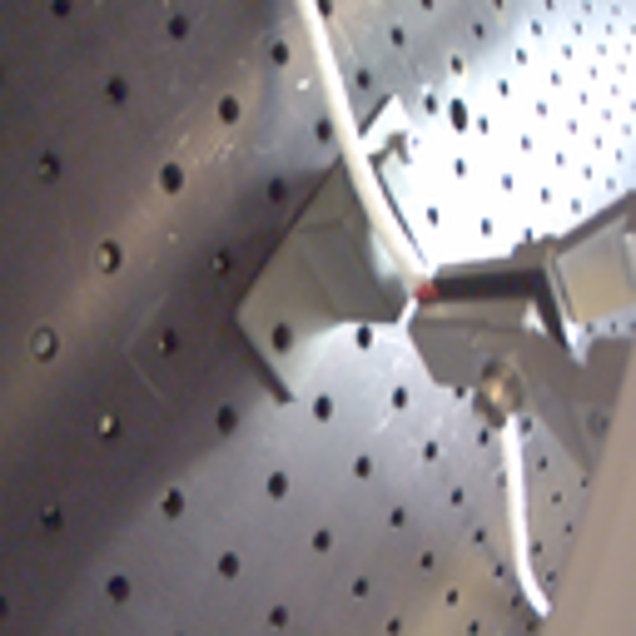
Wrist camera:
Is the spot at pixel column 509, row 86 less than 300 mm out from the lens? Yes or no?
yes
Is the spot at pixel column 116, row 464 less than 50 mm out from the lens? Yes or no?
no
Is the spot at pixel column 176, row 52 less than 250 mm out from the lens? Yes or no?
yes
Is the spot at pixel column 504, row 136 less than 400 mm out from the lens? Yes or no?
yes
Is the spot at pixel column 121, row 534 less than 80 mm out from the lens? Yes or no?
no
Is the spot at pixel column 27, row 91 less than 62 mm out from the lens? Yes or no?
no
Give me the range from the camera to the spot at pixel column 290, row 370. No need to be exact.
approximately 160 mm
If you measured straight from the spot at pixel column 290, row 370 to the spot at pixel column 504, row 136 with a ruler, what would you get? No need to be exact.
approximately 139 mm
